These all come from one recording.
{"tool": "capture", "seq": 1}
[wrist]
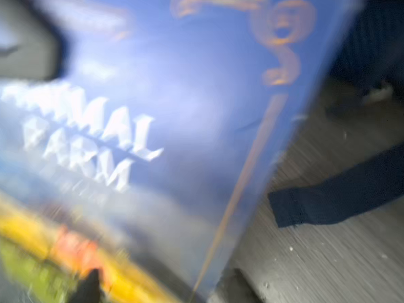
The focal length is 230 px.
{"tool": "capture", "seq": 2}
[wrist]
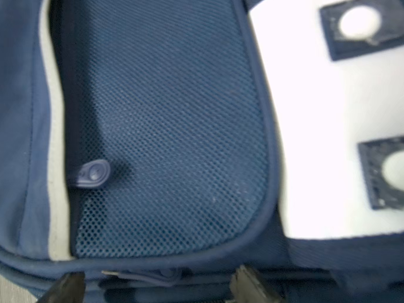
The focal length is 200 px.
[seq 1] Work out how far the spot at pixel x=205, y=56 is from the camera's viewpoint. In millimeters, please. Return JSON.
{"answer_mm": 63}

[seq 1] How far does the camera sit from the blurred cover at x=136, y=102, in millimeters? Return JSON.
{"answer_mm": 72}

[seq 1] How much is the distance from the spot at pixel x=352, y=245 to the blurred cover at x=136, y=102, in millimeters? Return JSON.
{"answer_mm": 161}

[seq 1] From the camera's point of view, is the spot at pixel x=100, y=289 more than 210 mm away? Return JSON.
{"answer": false}

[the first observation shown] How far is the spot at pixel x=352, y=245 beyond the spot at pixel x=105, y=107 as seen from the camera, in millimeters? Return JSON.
{"answer_mm": 86}

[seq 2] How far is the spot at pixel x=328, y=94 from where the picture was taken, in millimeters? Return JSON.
{"answer_mm": 95}

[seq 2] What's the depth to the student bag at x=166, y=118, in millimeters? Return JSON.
{"answer_mm": 95}

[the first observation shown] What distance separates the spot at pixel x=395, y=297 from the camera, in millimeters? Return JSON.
{"answer_mm": 149}

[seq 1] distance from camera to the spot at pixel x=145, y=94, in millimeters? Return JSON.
{"answer_mm": 70}

